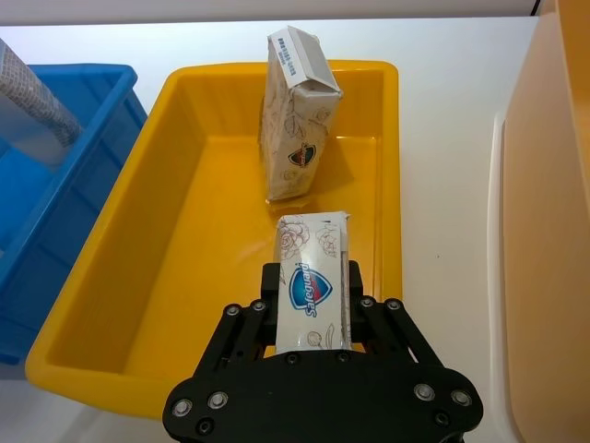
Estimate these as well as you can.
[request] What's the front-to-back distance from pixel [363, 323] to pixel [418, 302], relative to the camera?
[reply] 9.7 cm farther.
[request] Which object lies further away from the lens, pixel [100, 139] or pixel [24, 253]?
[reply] Looks like pixel [100, 139].
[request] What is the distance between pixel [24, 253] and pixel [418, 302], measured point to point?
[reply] 25.3 cm or so.
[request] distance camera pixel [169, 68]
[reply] It's 41.5 cm away.
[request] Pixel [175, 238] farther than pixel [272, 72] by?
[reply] Looks like 4.3 cm.
